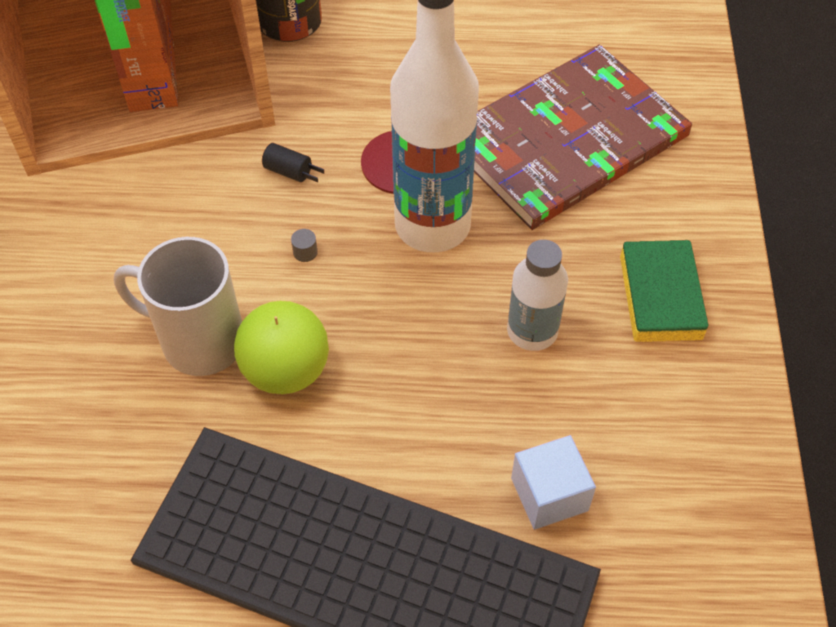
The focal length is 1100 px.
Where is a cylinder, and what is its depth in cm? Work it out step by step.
Pixel: (304, 245)
Edges: (301, 228), (306, 261)
Size in pixels = √((306 - 301)² + (261 - 228)²) = 33 px
Actual size ≈ 3.2 cm
Depth = focal length × actual size / size in pixels = 1100 × 3.2 / 33 = 106.7 cm
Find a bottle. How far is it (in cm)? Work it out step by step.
Pixel: (537, 297)
Edges: (511, 290), (564, 299)
Size in pixels = √((564 - 511)² + (299 - 290)²) = 54 px
Actual size ≈ 4.7 cm
Depth = focal length × actual size / size in pixels = 1100 × 4.7 / 54 = 95.7 cm
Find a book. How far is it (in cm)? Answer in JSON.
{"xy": [571, 135], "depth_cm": 113.9}
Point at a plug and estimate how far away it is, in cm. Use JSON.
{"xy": [289, 163], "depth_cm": 111.0}
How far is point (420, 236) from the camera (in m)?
1.061
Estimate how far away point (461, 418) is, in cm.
97.8
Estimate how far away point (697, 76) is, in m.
1.211
